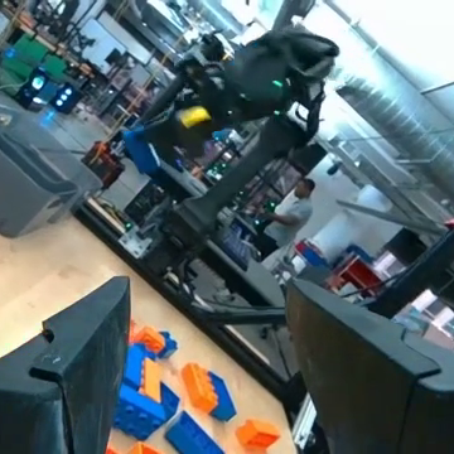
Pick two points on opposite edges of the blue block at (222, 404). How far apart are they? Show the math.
True size: about 5.8 cm
Endpoints: (221, 379), (223, 421)
Size in pixels = sqrt((223 - 221)^2 + (421 - 379)^2) = 42 px
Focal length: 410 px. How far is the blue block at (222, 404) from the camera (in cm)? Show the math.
Depth = focal length * true size / size in pixels = 410 * 5.8 / 42 = 56.6 cm
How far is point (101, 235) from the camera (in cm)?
77.7
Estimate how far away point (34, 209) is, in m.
0.52
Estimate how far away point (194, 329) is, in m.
0.76
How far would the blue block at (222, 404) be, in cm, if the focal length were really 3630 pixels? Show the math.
Depth = focal length * true size / size in pixels = 3630 * 5.8 / 42 = 501.3 cm
